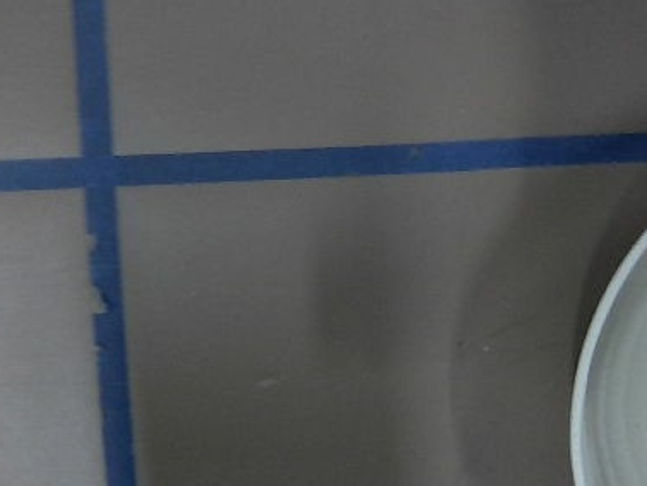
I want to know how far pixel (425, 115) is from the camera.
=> Approximately 26.1 centimetres
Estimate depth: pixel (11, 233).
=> Approximately 26.2 centimetres
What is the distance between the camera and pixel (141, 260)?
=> Approximately 26.5 centimetres
